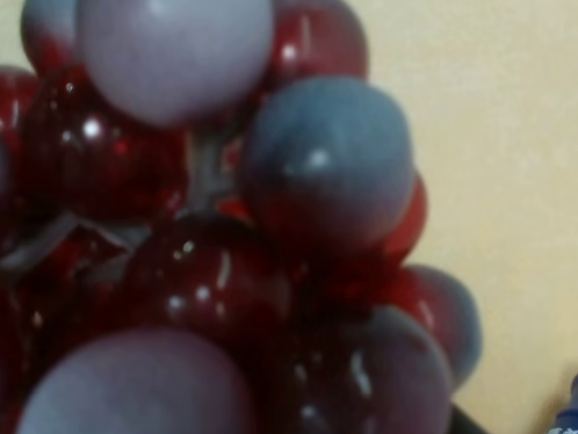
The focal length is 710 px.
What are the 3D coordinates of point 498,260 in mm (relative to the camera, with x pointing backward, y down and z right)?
(-391, 24, 116)

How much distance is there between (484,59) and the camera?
1.640 ft

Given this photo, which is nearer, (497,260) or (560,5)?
(497,260)

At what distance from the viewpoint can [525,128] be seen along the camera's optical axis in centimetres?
45.8

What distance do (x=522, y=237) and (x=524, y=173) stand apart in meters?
0.050

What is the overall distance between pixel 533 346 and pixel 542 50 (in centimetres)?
24.3

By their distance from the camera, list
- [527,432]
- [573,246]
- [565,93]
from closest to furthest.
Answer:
[527,432]
[573,246]
[565,93]

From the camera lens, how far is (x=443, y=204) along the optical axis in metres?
0.415

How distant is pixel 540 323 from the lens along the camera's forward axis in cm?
36.7

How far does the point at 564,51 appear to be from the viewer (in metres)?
0.508

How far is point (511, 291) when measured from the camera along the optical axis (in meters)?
0.379

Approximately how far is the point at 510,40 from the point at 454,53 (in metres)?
0.046

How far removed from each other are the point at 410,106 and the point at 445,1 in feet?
0.400

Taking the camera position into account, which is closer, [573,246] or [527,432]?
[527,432]

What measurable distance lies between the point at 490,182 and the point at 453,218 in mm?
39

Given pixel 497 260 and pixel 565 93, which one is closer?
pixel 497 260

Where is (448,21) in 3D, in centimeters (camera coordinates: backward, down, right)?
(-52.8, -14.3, 11.7)

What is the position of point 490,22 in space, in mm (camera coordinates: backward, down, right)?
(-528, -142, 148)

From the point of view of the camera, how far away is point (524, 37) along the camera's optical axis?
0.518 metres

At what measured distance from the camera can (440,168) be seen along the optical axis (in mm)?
434

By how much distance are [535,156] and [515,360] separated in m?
0.146

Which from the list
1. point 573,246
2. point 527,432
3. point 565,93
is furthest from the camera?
point 565,93

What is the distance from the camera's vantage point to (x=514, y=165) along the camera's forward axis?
437mm
